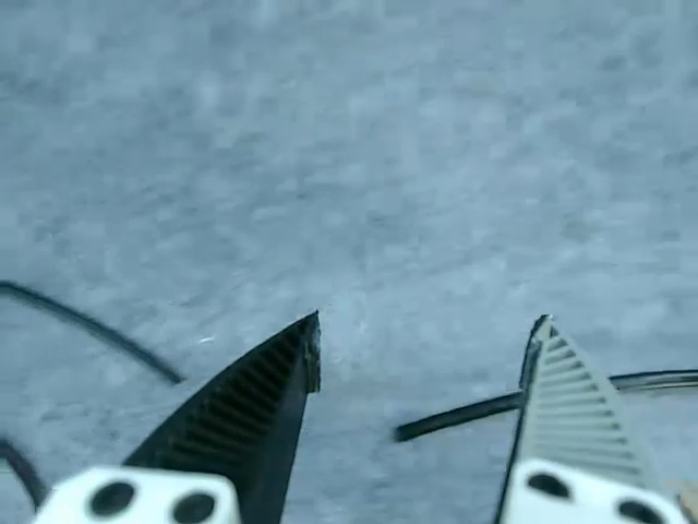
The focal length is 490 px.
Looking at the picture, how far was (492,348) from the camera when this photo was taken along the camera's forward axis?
0.163 meters

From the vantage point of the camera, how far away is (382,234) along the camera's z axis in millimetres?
144

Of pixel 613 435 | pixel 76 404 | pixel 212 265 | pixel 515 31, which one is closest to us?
pixel 613 435

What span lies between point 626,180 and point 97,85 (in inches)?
5.61

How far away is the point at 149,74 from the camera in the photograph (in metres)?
0.123

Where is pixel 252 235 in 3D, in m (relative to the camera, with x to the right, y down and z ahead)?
(-0.028, -0.008, 0.143)

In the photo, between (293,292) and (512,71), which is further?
(293,292)

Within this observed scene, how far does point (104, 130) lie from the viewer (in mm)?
129

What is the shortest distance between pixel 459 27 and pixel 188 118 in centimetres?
7.2

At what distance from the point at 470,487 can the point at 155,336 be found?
131 millimetres

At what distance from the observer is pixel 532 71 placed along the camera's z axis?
0.408 feet

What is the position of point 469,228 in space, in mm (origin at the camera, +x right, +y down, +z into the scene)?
(35, -10, 144)

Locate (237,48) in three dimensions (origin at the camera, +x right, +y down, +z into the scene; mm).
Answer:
(-27, -52, 121)

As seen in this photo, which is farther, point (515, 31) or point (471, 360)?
point (471, 360)

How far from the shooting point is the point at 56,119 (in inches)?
5.03

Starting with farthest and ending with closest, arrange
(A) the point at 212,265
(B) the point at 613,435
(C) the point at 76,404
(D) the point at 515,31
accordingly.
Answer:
(C) the point at 76,404, (A) the point at 212,265, (D) the point at 515,31, (B) the point at 613,435

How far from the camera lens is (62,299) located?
152 mm

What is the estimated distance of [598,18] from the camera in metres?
0.119

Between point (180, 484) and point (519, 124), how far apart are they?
114mm

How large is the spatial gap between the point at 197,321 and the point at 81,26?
86 millimetres

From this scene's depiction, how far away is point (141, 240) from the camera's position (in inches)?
5.65

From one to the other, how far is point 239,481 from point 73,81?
10.5 centimetres

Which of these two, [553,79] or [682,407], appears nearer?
[553,79]
